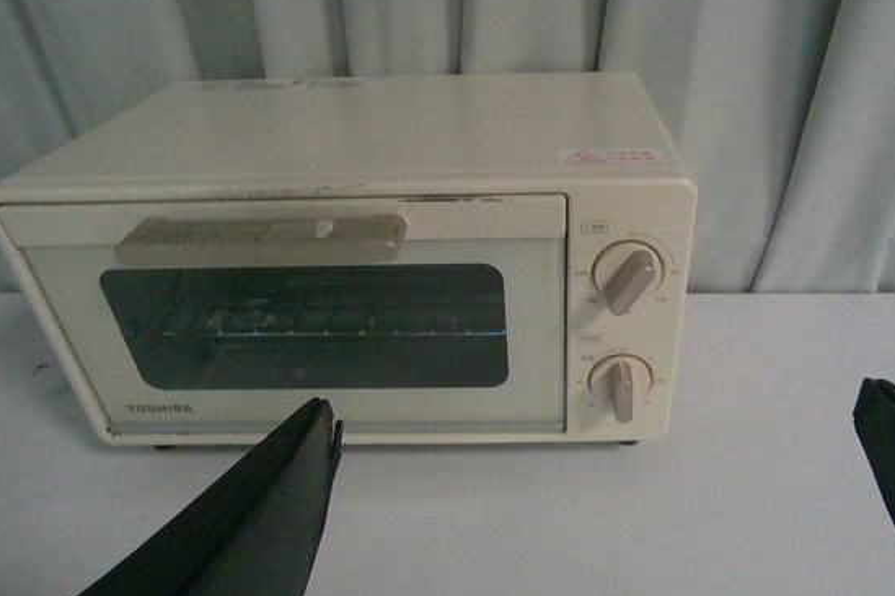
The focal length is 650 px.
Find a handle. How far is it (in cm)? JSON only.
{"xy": [162, 241], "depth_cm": 29.7}
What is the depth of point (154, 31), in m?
0.452
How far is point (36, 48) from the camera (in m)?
0.463
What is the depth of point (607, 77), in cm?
45.8
